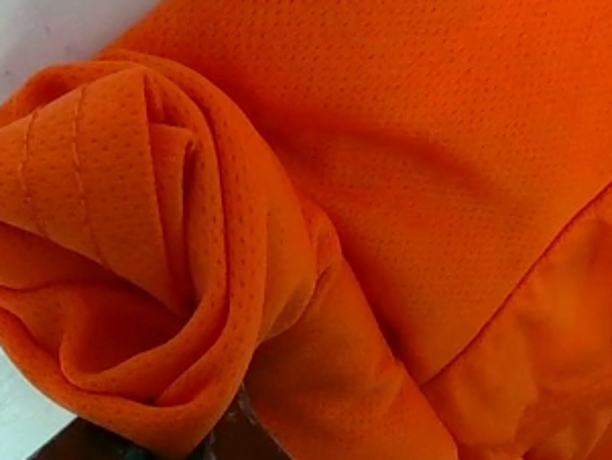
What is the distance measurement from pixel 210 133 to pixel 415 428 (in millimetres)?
86

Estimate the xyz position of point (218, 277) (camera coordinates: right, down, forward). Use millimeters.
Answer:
(-12, 7, 108)

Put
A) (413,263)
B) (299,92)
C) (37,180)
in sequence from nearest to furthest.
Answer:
(37,180), (299,92), (413,263)

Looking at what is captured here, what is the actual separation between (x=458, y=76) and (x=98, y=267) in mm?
70

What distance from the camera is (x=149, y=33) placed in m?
0.12

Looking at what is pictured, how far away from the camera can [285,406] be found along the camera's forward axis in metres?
0.15

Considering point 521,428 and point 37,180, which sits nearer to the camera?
point 37,180

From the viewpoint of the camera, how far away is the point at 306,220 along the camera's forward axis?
13.6 cm

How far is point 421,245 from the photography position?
155 mm

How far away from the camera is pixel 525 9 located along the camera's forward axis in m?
0.14

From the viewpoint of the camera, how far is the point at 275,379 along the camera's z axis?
0.15 m

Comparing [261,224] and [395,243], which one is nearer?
[261,224]

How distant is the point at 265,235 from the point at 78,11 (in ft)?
0.14

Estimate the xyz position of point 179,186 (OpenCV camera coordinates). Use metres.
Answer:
(-0.017, -0.006, 0.108)

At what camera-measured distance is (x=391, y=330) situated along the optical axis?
0.16 meters

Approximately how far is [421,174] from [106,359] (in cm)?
6.8

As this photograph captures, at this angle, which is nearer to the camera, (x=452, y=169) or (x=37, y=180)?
(x=37, y=180)

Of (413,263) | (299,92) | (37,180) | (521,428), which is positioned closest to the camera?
(37,180)

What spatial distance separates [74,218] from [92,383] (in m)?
0.02

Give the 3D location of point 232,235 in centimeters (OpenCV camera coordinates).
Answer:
(-1.0, 0.1, 11.0)

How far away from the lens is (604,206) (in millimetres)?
167

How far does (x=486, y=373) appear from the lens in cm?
18.0

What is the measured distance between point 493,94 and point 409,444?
0.238 ft
